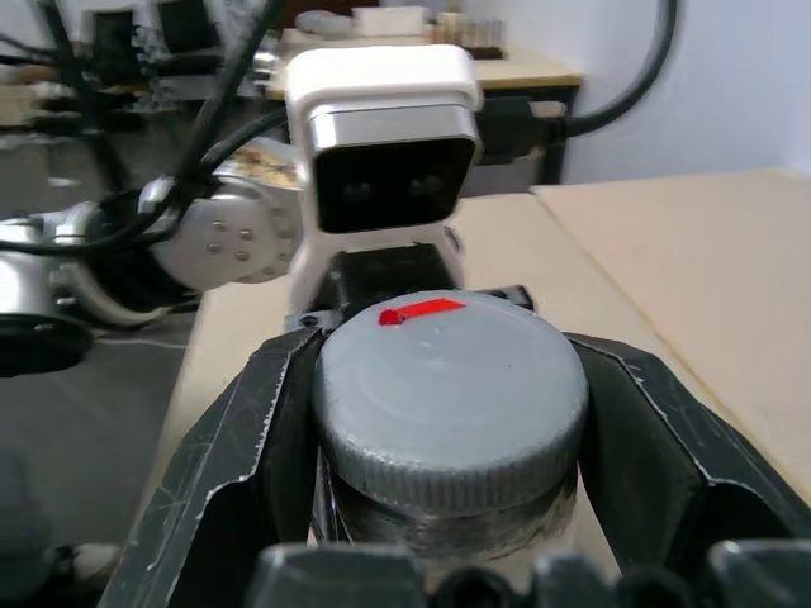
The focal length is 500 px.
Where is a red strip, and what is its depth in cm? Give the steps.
Position in the image: (389, 316)
Edge pixels: (379, 319), (458, 302)
Size in the image = √((458 - 379)² + (319 - 302)²) = 81 px
True size ≈ 1.6 cm
Distance from the camera = focal length × true size / size in the image = 500 × 1.6 / 81 = 9.9 cm
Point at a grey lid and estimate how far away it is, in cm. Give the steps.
Position in the image: (449, 412)
Edge pixels: (316, 403), (586, 403)
Size in the image = 586 - 316 = 270 px
True size ≈ 4.2 cm
Distance from the camera = focal length × true size / size in the image = 500 × 4.2 / 270 = 7.8 cm
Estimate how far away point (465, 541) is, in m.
0.074
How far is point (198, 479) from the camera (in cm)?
6.0
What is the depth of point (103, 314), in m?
0.242
